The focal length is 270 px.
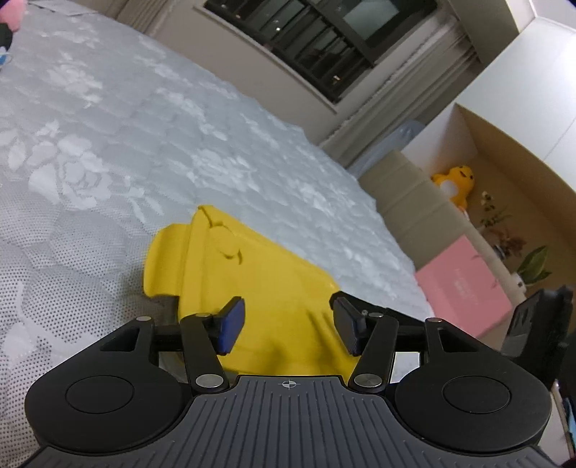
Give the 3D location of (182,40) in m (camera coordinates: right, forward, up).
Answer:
(-0.747, 1.415, 1.390)

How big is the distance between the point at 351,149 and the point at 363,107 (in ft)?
1.268

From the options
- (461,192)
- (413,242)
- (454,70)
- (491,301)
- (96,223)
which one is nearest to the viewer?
(96,223)

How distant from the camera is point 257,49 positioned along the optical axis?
160.6cm

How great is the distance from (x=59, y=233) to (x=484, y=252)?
4.002ft

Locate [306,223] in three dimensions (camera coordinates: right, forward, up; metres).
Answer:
(0.039, 0.558, 0.029)

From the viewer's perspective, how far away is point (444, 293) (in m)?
0.838

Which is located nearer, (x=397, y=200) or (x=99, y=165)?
(x=99, y=165)

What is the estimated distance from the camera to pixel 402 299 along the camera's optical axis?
67.7 centimetres

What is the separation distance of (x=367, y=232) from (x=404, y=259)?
28.4 cm

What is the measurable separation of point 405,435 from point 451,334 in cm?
5.0

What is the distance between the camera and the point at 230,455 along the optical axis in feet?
0.122

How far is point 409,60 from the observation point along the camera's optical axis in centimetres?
175.3

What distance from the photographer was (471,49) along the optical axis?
1604 millimetres

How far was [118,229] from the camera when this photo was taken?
0.218 metres

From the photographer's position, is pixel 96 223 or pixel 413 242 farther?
pixel 413 242

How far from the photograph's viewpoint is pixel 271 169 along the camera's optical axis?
2.062 ft

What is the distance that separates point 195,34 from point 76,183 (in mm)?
1882

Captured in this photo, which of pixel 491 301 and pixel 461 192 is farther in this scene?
pixel 461 192

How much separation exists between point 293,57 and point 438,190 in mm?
1508

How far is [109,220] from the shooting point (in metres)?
0.215

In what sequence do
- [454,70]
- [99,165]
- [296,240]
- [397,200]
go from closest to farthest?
[99,165]
[296,240]
[397,200]
[454,70]

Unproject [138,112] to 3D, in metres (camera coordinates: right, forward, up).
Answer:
(-0.258, 0.378, 0.216)
